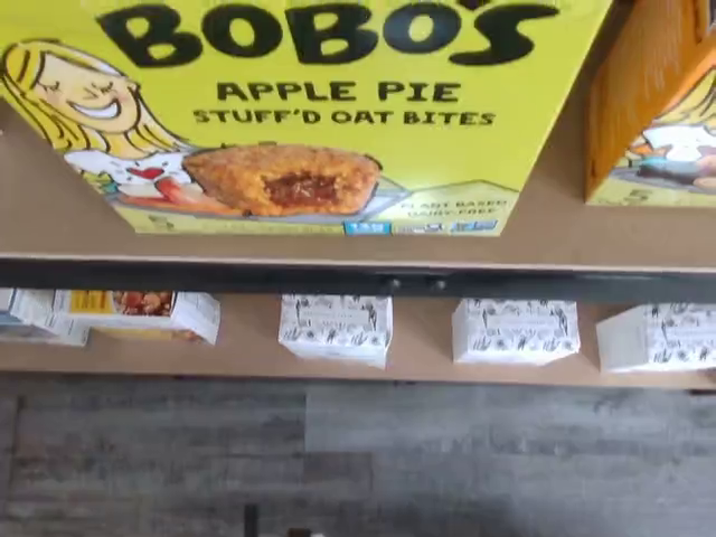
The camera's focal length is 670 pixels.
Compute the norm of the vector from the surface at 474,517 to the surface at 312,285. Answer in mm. About 711mm apart.
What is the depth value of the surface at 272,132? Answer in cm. Estimated at 20.0cm.
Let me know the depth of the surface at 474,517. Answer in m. Estimated at 0.934m.
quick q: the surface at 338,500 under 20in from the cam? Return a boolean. false
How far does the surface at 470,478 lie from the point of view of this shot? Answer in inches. The depth is 37.2in.
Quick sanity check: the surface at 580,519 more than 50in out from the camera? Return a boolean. false
